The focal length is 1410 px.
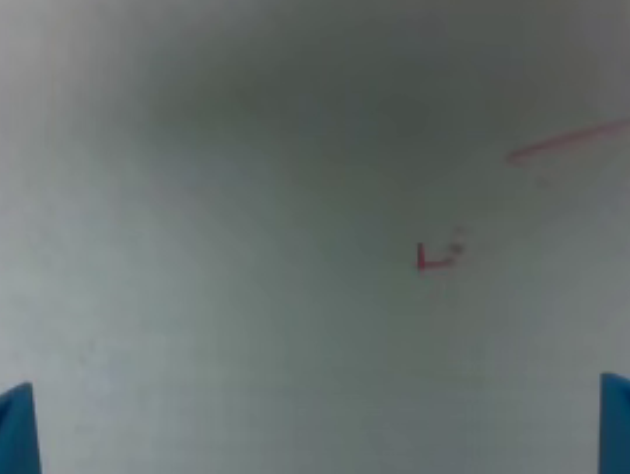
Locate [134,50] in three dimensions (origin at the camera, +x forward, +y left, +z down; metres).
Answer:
(0.348, 0.044, -0.046)

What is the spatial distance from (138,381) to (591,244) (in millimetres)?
124

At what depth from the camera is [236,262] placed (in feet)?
1.20

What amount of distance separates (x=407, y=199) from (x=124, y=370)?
88 mm

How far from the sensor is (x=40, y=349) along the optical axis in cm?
37.1

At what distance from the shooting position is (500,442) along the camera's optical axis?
380mm

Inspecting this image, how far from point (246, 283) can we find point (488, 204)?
2.59 inches

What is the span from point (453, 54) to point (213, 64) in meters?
0.06

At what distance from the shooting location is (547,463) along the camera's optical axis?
38.2cm

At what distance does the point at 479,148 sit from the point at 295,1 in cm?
5.9

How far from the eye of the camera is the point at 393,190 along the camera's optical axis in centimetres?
35.9

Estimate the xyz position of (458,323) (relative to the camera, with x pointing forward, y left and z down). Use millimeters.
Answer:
(370, -38, 23)

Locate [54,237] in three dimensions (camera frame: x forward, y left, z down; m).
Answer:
(0.362, 0.067, 0.000)

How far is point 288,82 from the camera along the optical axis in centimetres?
35.0

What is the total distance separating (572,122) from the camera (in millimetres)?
354

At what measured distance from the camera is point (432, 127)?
1.161ft

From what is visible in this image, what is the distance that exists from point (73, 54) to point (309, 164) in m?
0.06

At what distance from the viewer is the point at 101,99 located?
0.35 metres
